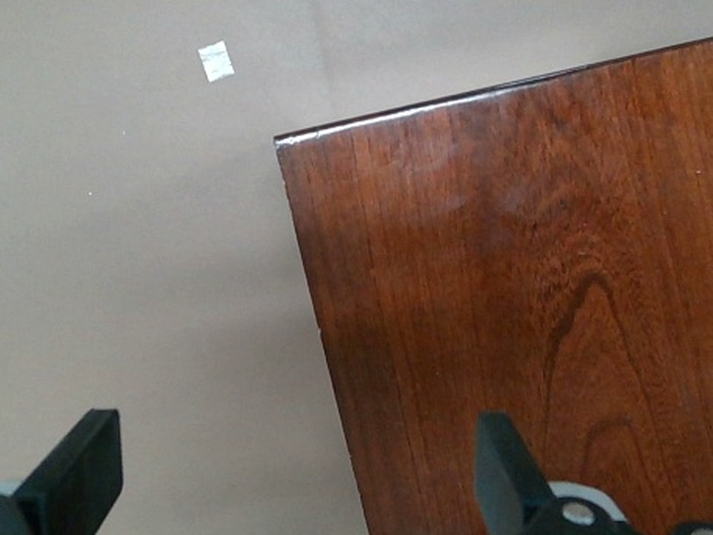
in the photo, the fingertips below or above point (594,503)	above
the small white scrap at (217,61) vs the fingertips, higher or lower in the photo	higher
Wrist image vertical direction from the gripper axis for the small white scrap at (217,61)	up
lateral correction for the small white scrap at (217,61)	left: 8.9cm
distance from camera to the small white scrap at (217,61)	52.8cm
